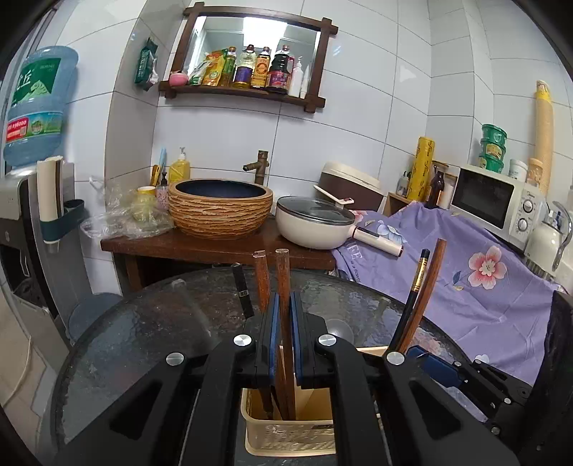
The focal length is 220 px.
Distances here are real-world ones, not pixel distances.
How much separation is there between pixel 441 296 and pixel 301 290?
474mm

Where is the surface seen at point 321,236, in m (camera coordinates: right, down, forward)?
(0.112, -0.016, 0.683)

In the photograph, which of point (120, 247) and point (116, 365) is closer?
point (116, 365)

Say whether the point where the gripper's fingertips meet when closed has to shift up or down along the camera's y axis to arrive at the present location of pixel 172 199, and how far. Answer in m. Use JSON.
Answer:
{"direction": "up", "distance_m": 0.166}

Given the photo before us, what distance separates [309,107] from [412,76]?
0.74 metres

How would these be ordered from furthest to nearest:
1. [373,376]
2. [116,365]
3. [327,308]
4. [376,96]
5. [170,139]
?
[376,96] > [170,139] > [327,308] > [116,365] > [373,376]

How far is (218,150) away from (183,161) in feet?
0.57

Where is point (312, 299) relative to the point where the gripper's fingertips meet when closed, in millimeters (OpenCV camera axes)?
(62, 100, 366)

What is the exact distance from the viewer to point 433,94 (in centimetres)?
90.0

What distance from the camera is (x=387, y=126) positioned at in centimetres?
99.8

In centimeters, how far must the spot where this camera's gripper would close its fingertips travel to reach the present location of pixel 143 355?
29.9

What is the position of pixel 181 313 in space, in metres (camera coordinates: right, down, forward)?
(-0.201, 0.139, 0.373)

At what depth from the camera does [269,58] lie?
709mm

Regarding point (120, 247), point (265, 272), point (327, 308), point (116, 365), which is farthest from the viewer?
point (120, 247)

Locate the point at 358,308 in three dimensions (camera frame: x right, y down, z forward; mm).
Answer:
(170, 158, 481)

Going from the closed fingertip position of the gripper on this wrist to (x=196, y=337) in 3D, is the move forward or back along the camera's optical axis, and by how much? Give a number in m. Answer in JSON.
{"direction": "forward", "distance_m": 0.198}

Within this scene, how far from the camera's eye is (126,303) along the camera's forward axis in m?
0.35

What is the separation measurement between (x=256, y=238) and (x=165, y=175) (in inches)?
19.27

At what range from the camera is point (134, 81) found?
482 millimetres

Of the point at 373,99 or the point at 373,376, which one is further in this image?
the point at 373,99

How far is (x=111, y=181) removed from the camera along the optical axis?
1.779 ft

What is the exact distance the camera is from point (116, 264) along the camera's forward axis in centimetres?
63.3

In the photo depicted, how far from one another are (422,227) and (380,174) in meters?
0.41

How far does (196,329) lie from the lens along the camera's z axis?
1.138 feet

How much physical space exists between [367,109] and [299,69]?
1.386 feet

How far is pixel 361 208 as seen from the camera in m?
0.90

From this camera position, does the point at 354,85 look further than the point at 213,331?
Yes
